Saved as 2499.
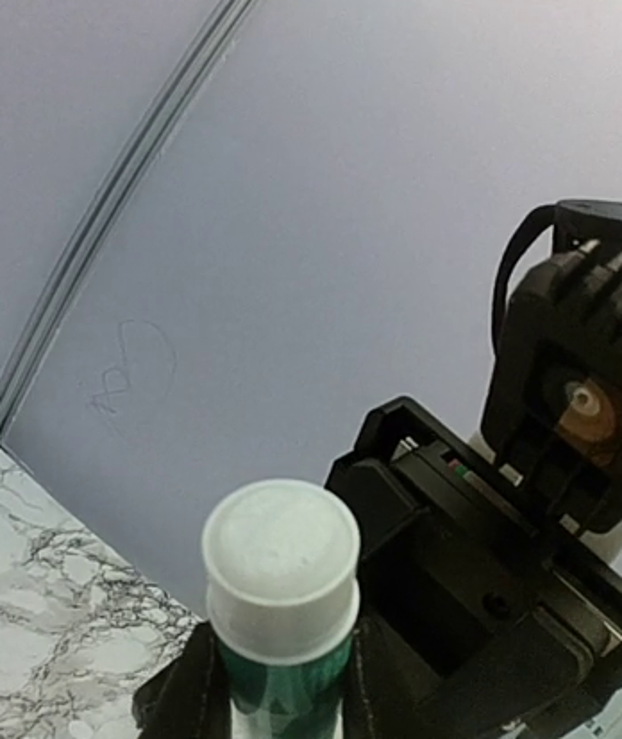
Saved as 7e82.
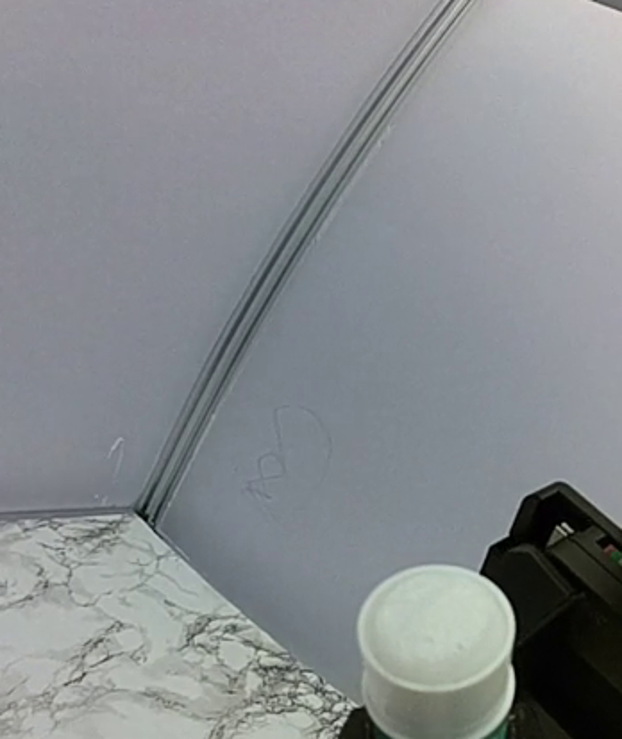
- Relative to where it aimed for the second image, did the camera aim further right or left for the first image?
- Right.
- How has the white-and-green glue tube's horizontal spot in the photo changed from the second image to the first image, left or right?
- Left.
